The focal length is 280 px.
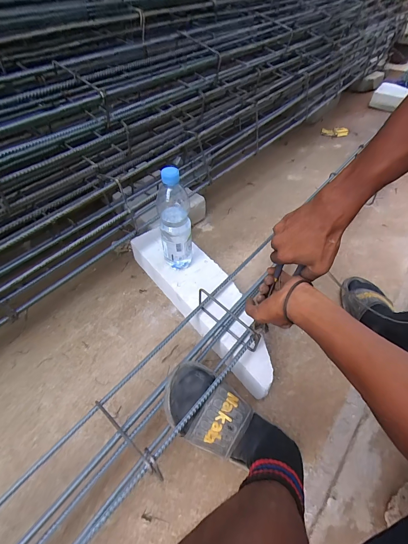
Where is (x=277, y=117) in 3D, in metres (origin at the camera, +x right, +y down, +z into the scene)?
(0.269, -0.567, 1.026)

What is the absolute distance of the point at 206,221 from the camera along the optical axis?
897mm

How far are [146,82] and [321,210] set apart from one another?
729mm

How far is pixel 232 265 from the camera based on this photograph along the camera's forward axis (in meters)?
0.779

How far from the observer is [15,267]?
22.90 inches

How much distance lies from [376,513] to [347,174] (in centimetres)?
49.6

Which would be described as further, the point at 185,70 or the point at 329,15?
the point at 329,15

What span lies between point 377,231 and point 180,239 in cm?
66.2

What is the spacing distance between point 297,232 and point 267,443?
0.303 metres

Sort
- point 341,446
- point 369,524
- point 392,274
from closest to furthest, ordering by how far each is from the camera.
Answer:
point 369,524, point 341,446, point 392,274

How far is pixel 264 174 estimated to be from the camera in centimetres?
106.2

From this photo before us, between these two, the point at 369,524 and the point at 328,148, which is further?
the point at 328,148

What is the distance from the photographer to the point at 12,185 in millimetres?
470

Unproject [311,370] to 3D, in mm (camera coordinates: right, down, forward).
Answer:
(226, 207, 588)

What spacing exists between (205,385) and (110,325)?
322 mm

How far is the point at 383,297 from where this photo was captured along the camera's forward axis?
2.071 feet

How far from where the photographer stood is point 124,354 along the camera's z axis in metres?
0.606

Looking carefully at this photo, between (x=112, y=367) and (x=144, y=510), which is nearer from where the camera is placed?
(x=144, y=510)

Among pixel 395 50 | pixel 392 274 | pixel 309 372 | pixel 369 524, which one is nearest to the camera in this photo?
pixel 369 524

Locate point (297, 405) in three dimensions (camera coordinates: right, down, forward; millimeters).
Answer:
(181, 259, 542)

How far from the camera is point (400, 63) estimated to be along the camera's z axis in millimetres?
1948

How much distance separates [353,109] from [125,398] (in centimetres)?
179.7

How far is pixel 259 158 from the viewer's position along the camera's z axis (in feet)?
3.715
